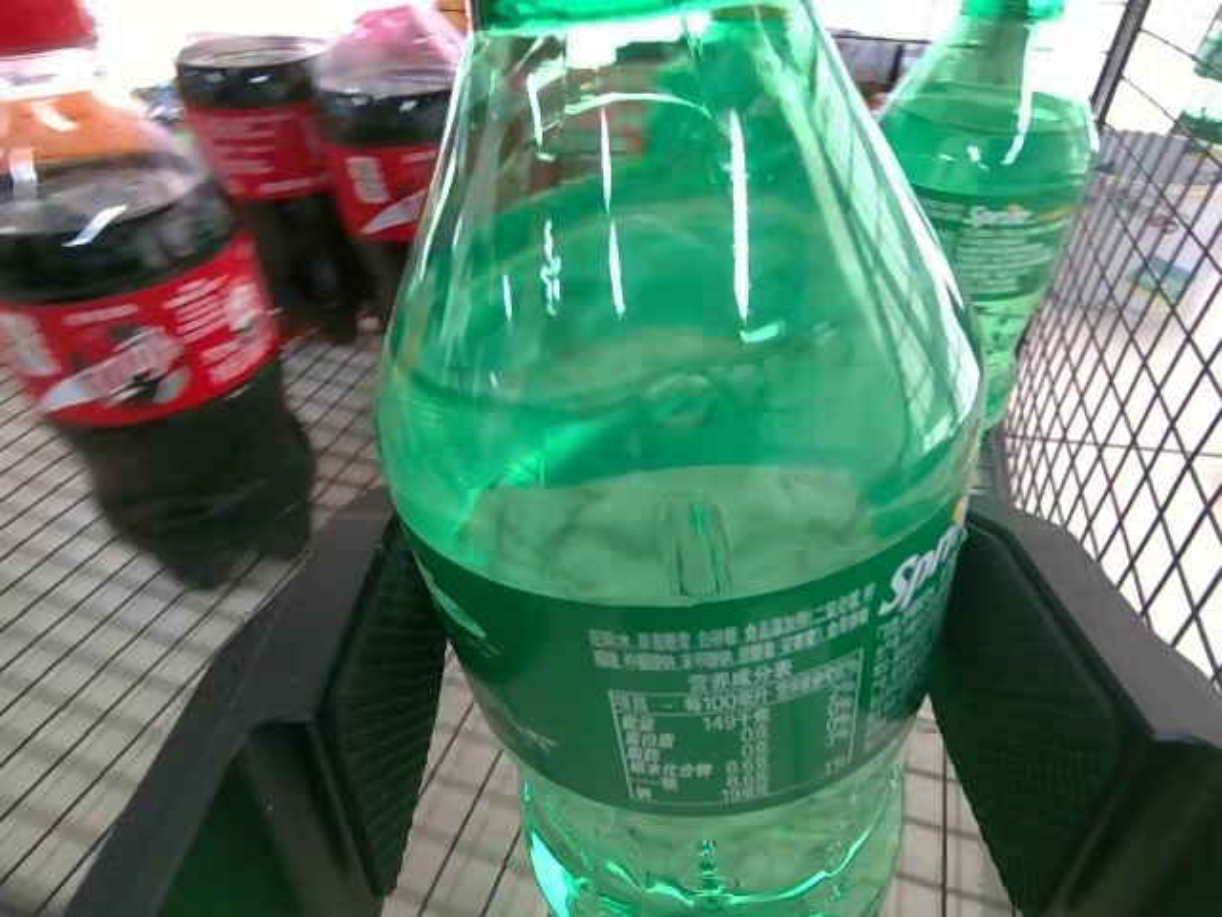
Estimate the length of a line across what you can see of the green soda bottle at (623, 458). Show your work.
True size ≈ 5.0 cm
Edge pixels: (382, 458), (972, 458)
Size in pixels = 972 - 382 = 590 px
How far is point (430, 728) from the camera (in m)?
0.079
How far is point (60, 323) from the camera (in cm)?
16.9
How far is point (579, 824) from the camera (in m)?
0.081
